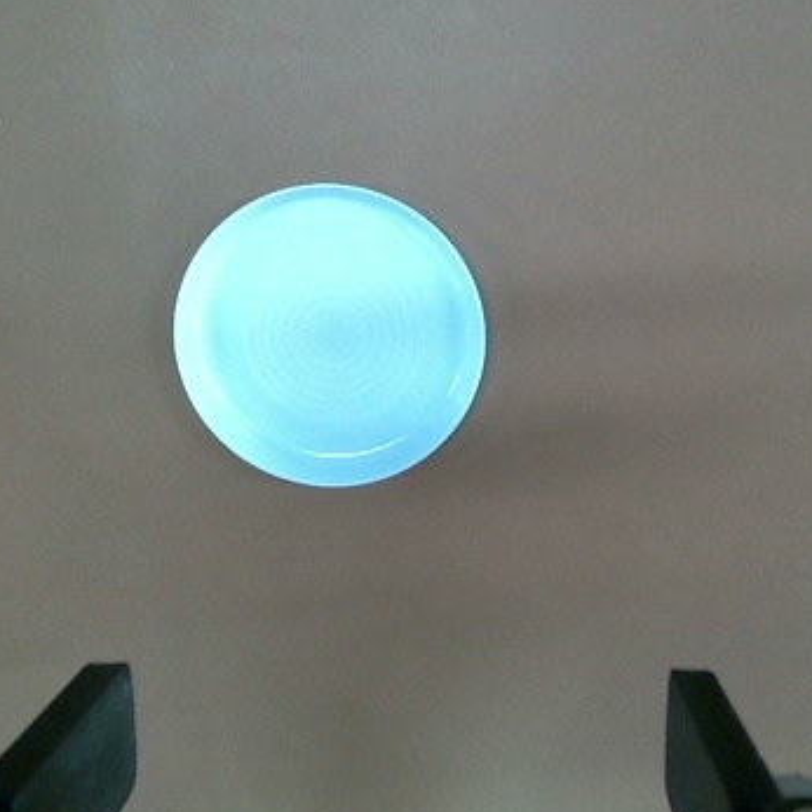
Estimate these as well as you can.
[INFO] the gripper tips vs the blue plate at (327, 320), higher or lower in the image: Lower
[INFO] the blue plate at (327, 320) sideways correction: Left 7.2 centimetres
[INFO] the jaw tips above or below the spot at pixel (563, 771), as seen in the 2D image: Above
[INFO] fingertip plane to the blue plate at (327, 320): 39.4 centimetres
